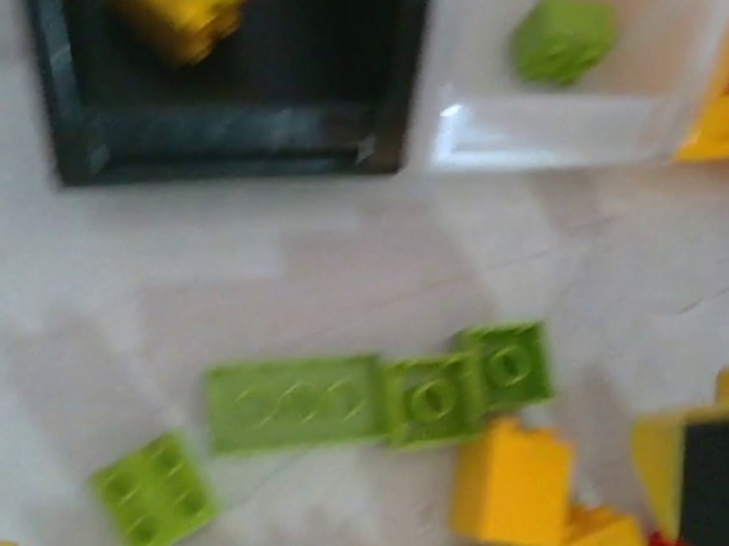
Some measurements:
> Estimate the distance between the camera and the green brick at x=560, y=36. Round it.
About 29 cm
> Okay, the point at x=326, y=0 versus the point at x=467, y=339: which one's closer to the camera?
The point at x=467, y=339
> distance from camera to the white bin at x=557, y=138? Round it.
About 27 cm
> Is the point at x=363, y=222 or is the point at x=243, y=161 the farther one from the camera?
The point at x=363, y=222
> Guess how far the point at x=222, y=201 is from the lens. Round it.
About 27 cm
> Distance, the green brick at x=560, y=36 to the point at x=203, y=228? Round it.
About 16 cm
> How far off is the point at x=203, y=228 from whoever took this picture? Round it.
About 26 cm
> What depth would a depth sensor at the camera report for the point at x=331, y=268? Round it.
About 27 cm
